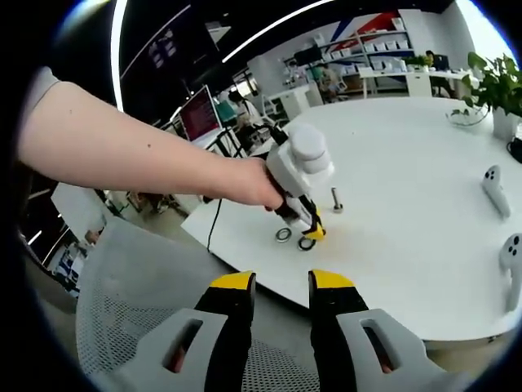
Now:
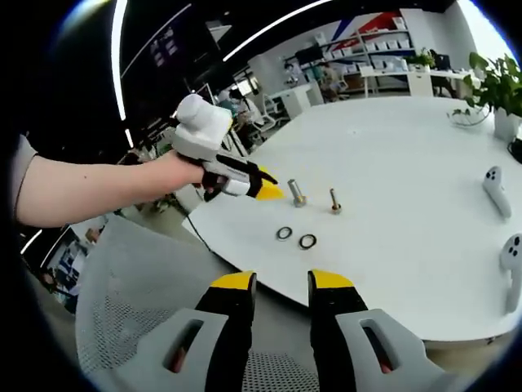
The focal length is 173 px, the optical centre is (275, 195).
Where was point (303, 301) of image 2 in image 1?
[302, 303]
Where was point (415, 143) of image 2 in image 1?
[414, 143]
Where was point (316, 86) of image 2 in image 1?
[315, 87]
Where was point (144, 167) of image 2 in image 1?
moved
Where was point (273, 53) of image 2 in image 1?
[272, 54]
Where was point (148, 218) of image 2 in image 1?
[148, 219]
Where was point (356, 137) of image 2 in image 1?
[356, 138]
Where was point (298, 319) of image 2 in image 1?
[298, 320]
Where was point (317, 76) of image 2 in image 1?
[316, 77]
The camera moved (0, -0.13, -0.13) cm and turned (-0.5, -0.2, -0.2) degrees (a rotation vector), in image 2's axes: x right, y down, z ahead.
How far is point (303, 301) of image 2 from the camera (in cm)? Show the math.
Match in image 1: (302, 303)
Lens distortion: too large to triangulate
Estimated depth ≈ 22.9 cm
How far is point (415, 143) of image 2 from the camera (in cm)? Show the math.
Match in image 1: (414, 143)
Lens distortion: too large to triangulate
Estimated depth ≈ 37.9 cm
